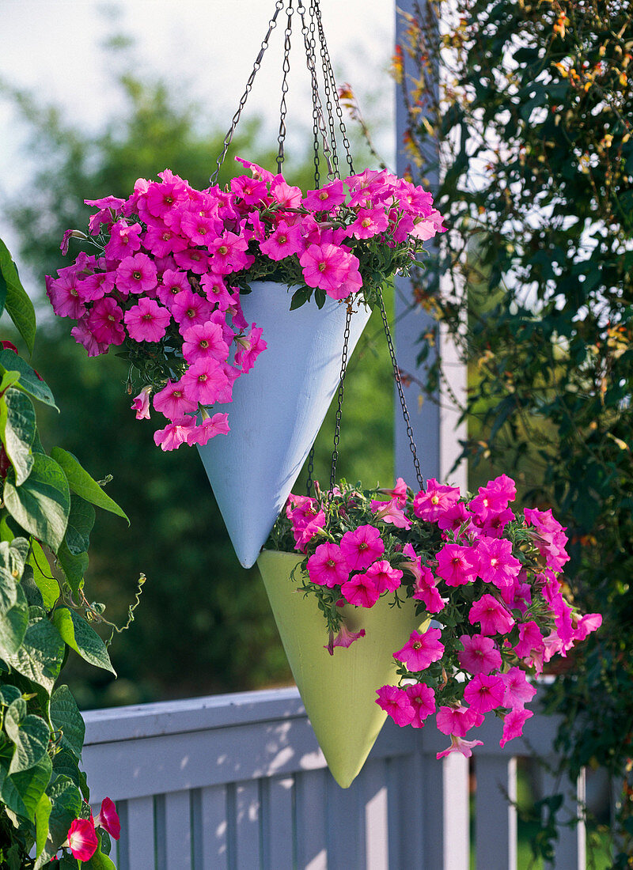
distance camera to the metal chain near [400, 390] (meters) ... 1.77
the metal chain near [400, 390]–the green cone planter near [340, 670] distance (meters) ... 0.41
distance the hanging planter near [401, 603] to the cone-shaped pot near [276, 411] (meters) ... 0.30
the green cone planter near [340, 670] z-depth (meters) ... 1.63
measured depth of the green leaf near [85, 483] (meters) ... 1.40
